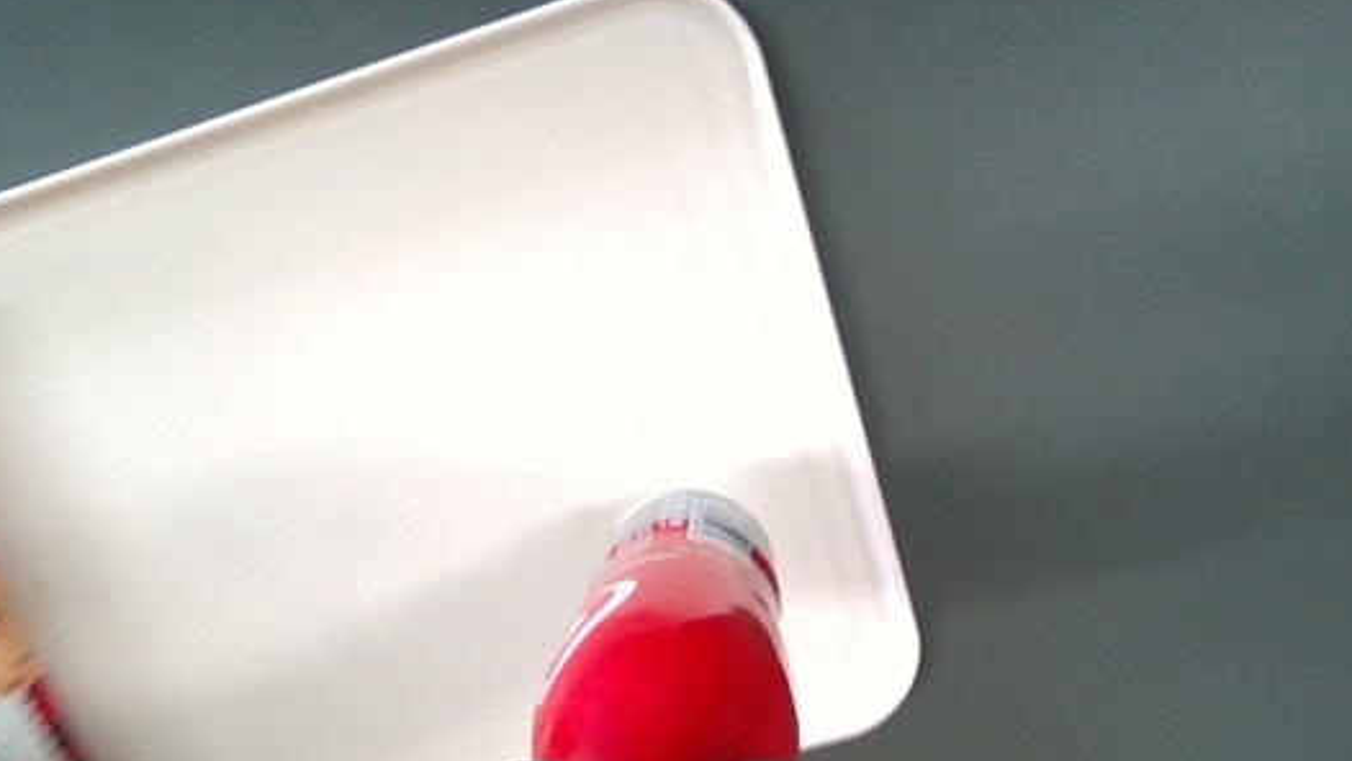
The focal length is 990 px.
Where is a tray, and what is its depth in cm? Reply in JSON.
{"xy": [302, 389], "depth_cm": 34.1}
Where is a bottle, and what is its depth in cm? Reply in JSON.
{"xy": [667, 695], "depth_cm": 15.8}
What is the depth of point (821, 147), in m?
0.319
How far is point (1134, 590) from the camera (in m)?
0.350
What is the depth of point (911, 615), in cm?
35.4
